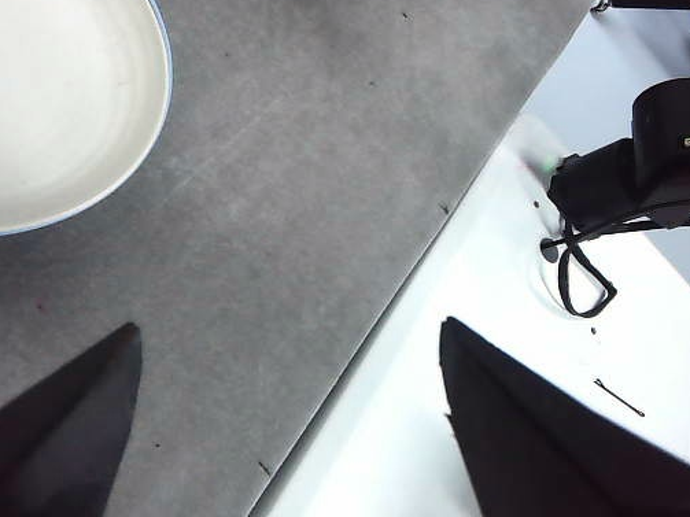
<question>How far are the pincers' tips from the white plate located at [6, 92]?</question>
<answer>Measured from the fingertips, the white plate located at [6, 92] is 24.8 centimetres away.</answer>
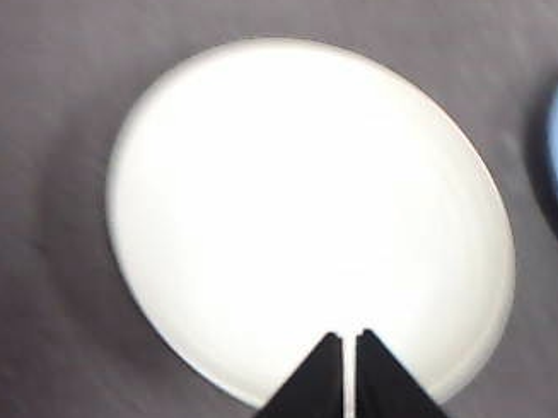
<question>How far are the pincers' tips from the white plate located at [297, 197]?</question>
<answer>Measured from the fingertips, the white plate located at [297, 197] is 27.8 centimetres away.</answer>
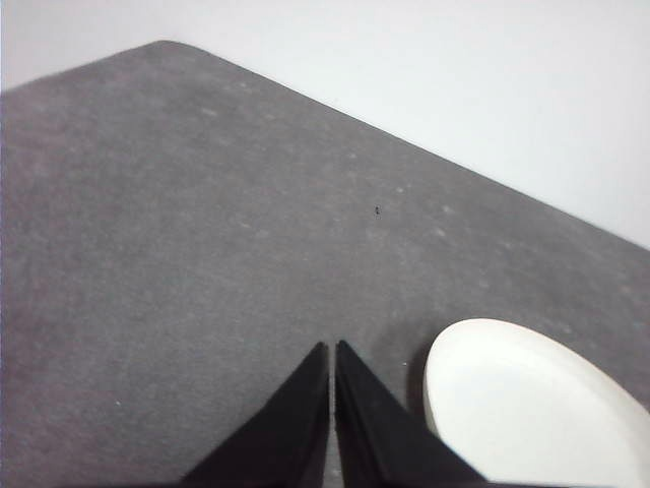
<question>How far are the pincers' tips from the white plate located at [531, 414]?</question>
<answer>Measured from the fingertips, the white plate located at [531, 414] is 25.7 centimetres away.</answer>
